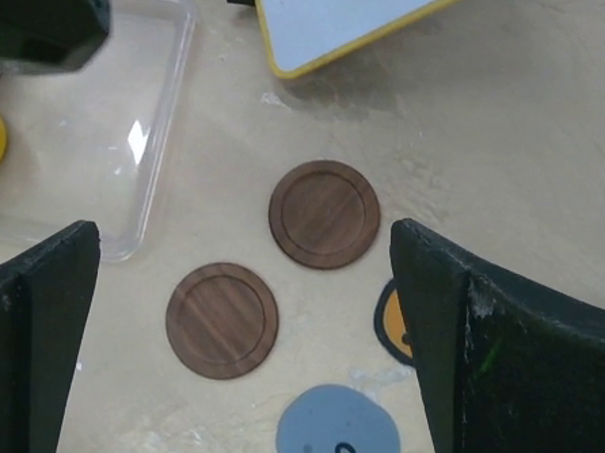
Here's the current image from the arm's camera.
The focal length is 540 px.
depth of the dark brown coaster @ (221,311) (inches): 16.8
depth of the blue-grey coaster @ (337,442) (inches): 15.6
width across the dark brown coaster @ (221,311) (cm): 8.8
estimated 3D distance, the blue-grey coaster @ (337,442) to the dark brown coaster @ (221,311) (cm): 13.0
